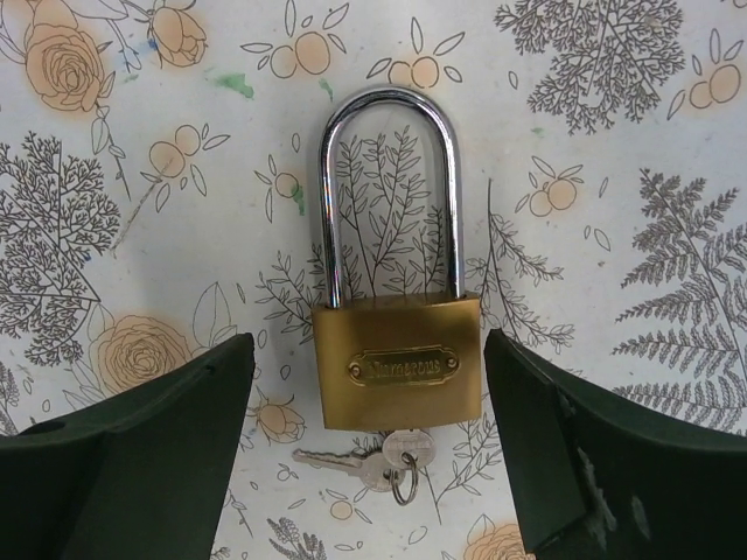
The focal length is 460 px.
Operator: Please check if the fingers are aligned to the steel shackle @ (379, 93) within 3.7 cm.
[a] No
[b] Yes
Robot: [a]
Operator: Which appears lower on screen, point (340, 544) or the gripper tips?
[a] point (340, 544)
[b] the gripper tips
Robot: [a]
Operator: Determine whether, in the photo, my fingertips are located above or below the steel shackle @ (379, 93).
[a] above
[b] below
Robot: [b]
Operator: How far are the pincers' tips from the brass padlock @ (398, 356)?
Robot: 0.011 m.
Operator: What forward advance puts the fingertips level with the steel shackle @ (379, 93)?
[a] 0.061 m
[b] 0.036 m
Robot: [a]
